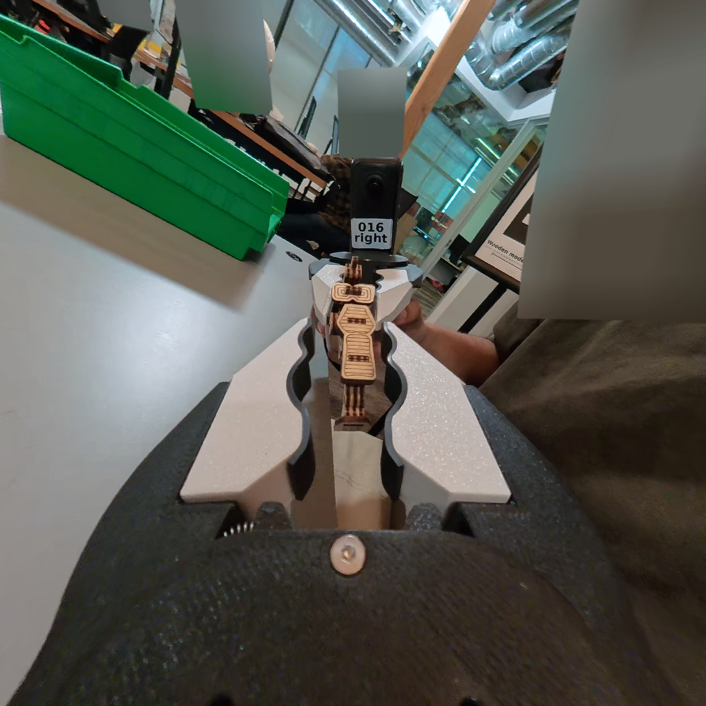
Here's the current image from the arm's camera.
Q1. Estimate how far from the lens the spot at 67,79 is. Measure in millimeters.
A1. Looks like 291 millimeters.

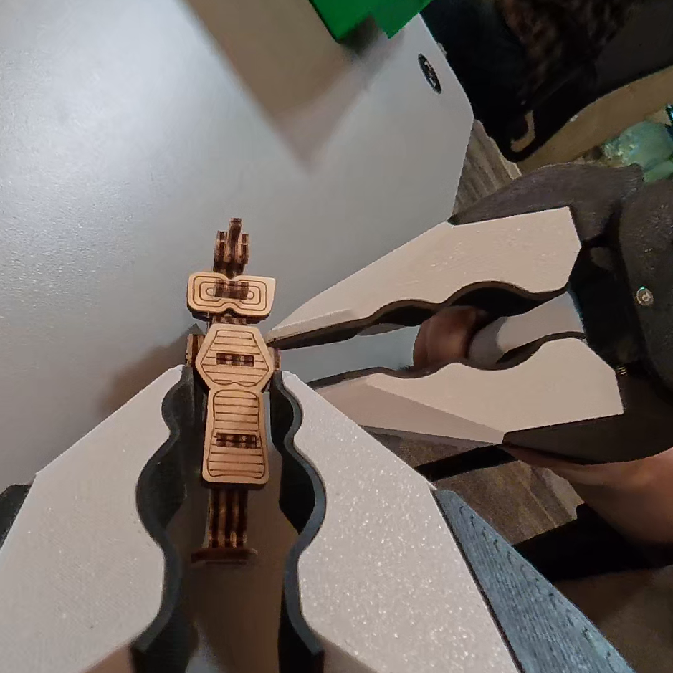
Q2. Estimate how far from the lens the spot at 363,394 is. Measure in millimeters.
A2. Looks like 159 millimeters.

